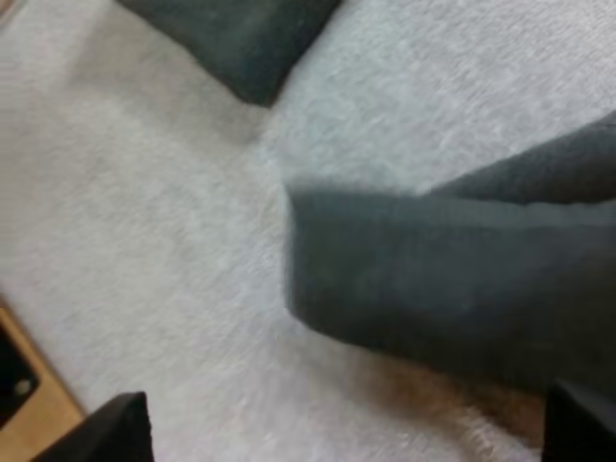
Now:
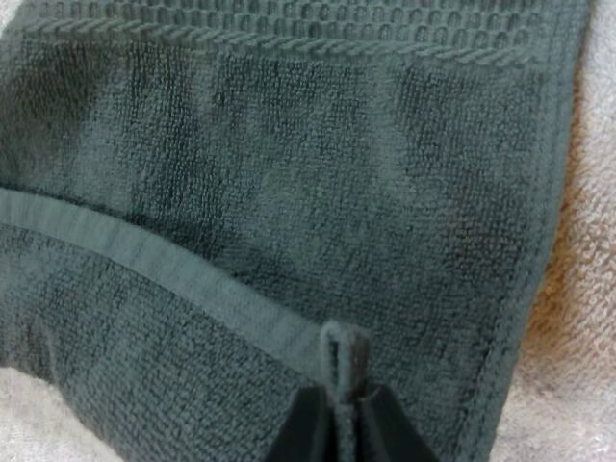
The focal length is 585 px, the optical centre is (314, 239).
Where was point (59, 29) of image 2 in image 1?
out of view
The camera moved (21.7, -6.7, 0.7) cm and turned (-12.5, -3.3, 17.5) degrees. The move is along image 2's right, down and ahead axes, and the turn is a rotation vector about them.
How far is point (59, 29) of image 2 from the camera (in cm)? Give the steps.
Same point in image 1: out of view, so can't triangulate
Depth ≈ 17.0 cm
